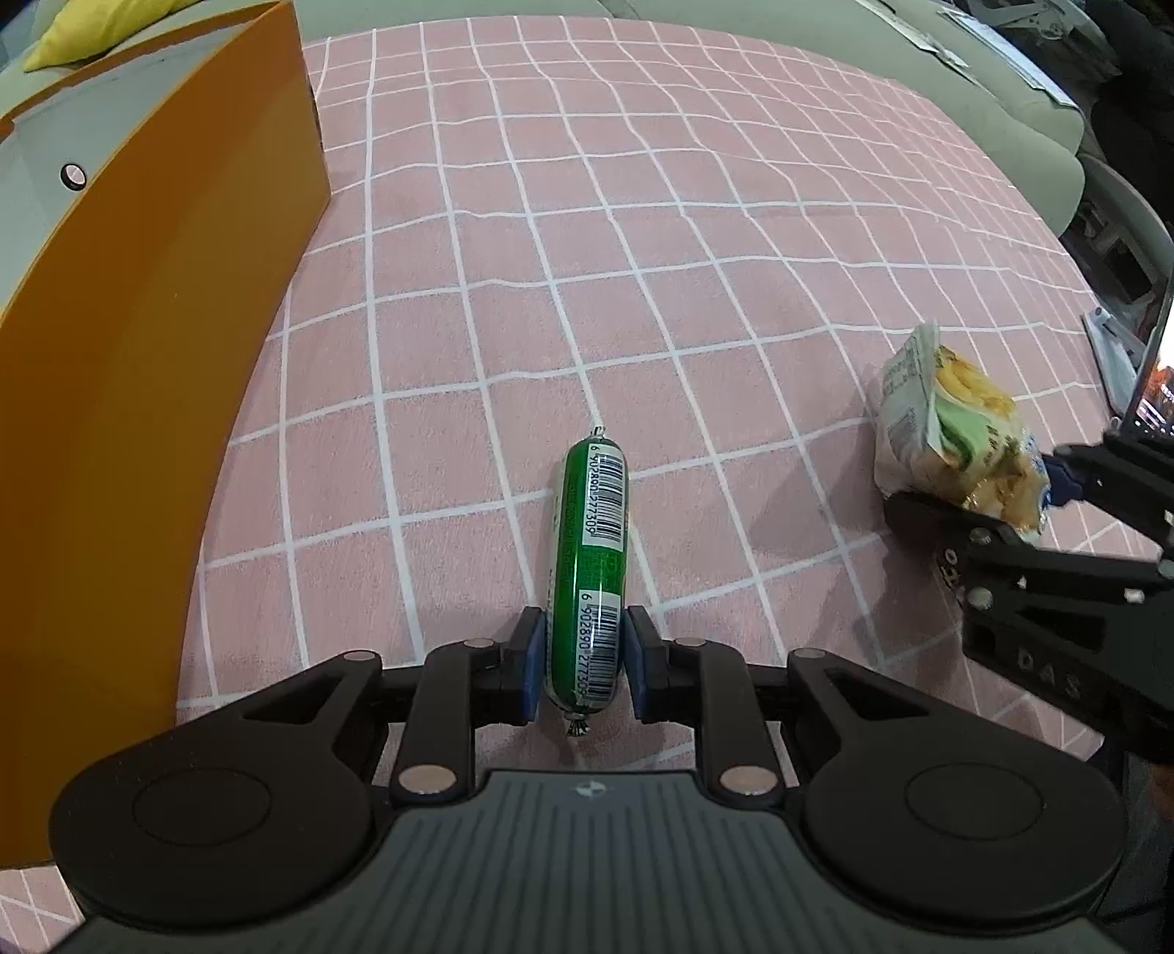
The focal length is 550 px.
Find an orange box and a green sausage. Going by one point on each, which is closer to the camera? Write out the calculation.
Orange box: pixel (147, 366), depth ≈ 12.0 cm
Green sausage: pixel (593, 557), depth ≈ 14.6 cm
Comparison: 12.0 < 14.6
Answer: orange box
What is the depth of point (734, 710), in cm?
7.6
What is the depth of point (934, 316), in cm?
25.0
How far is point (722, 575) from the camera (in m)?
0.182
